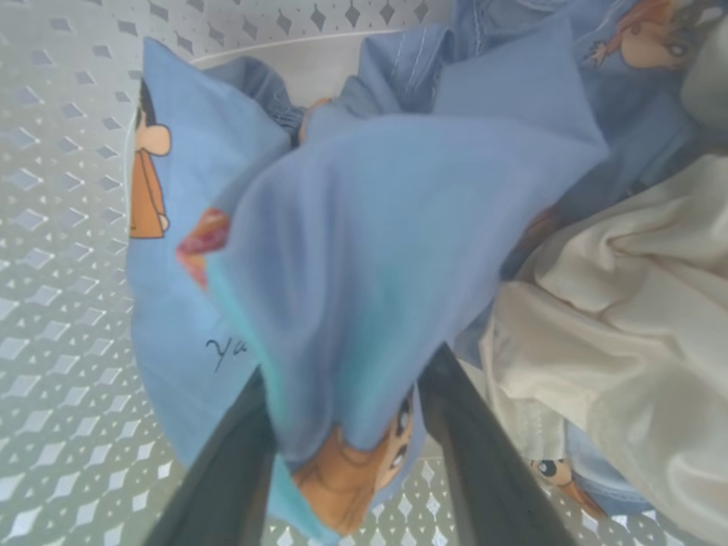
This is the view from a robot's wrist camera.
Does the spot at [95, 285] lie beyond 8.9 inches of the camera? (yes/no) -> No.
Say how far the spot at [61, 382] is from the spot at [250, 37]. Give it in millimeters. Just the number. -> 131
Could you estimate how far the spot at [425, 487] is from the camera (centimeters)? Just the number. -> 16
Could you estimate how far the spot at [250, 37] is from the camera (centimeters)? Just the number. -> 13
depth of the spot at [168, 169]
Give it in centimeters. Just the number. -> 11
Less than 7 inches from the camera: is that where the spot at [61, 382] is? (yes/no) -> Yes.
